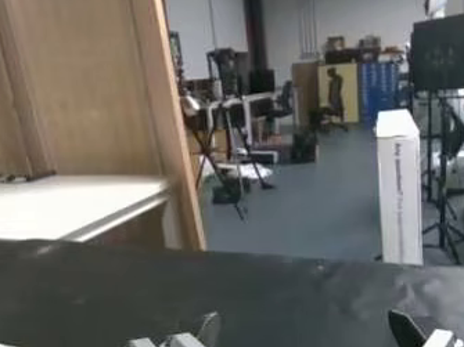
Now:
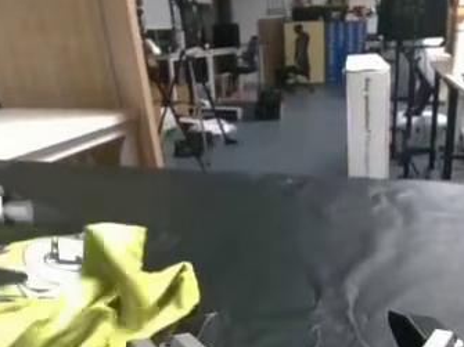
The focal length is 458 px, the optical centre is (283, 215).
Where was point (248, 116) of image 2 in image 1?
[284, 160]
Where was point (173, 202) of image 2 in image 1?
[212, 289]
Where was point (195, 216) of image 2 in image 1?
[232, 306]
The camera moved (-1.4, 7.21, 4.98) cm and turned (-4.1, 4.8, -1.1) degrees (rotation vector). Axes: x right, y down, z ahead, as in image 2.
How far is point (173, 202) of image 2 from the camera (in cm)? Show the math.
Match in image 1: (212, 289)
Lens distortion: small
With the camera's turn undone = (212, 289) rotated by (4.1, -4.8, 1.1) degrees = (172, 255)
Parallax in y = 255 - 202 = 53 px
Pixels from centre = 255 - 215 = 40 px
Depth = (focal length * move down - pixels from centre * move ahead) / parallax = (458 * 7.21 - 40 * 4.98) / 53 = (3302.18 - 199.2) / 53 = 3102.98 / 53 = 58.5 cm
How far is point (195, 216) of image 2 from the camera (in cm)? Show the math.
Match in image 1: (232, 306)
Lens distortion: small
With the camera's turn undone = (232, 306) rotated by (4.1, -4.8, 1.1) degrees = (192, 272)
Parallax in y = 272 - 216 = 56 px
Pixels from centre = 272 - 215 = 57 px
Depth = (focal length * move down - pixels from centre * move ahead) / parallax = (458 * 7.21 - 57 * 4.98) / 56 = (3302.18 - 283.86) / 56 = 3018.32 / 56 = 53.9 cm
